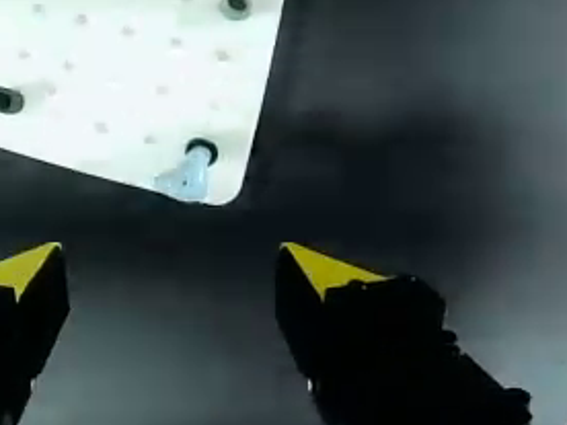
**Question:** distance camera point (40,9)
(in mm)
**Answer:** I'd estimate 141 millimeters.

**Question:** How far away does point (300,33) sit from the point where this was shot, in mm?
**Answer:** The camera is 179 millimeters from point (300,33).

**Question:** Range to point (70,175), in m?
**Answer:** It's 0.163 meters away.

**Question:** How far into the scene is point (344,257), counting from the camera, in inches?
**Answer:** About 8.0 inches from the camera.

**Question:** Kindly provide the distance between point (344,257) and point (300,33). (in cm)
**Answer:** Best guess: 10.4 centimeters.

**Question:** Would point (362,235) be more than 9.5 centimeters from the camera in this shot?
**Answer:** yes

